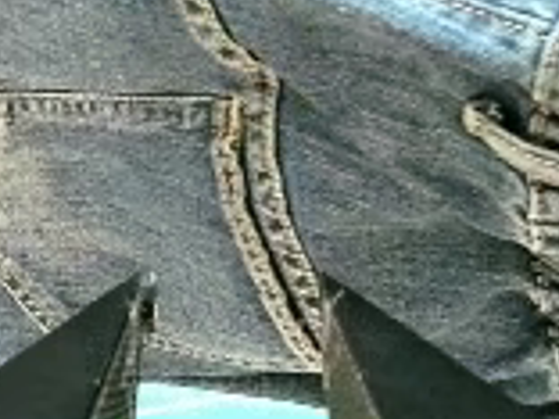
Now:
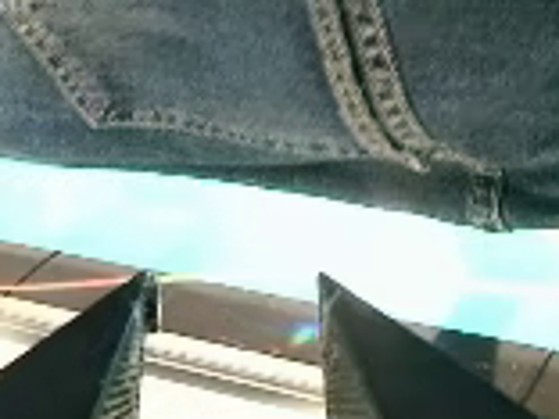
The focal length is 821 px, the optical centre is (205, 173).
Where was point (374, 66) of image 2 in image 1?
[309, 304]
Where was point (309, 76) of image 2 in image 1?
[250, 309]
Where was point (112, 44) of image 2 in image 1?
[67, 264]
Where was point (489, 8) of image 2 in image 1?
[410, 249]
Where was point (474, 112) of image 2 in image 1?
hidden
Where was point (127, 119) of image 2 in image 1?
hidden
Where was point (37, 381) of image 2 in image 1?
on the gripper
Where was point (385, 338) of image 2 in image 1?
on the gripper
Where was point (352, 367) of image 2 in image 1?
on the gripper
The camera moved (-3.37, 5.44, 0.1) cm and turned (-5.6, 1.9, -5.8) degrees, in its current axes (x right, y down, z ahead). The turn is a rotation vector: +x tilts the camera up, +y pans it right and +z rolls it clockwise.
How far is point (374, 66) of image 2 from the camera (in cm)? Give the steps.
In image 1: (309, 304)
Lens distortion: small
Corrected for the turn = (309, 304) rotated by (5.6, -1.9, 5.8) degrees = (271, 231)
Parallax in y = 231 - 66 = 165 px
Pixels from centre = 231 - 173 = 58 px
Depth = (focal length * move down - pixels from centre * move ahead) / parallax = (821 * 5.44 - 58 * 0.1) / 165 = (4466.24 - 5.8) / 165 = 4460.44 / 165 = 27.0 cm
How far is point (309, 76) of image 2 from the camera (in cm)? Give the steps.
In image 1: (250, 309)
Lens distortion: small
Corrected for the turn = (250, 309) rotated by (5.6, -1.9, 5.8) degrees = (213, 230)
Parallax in y = 230 - 76 = 154 px
Pixels from centre = 230 - 173 = 57 px
Depth = (focal length * move down - pixels from centre * move ahead) / parallax = (821 * 5.44 - 57 * 0.1) / 154 = (4466.24 - 5.7) / 154 = 4460.54 / 154 = 29.0 cm
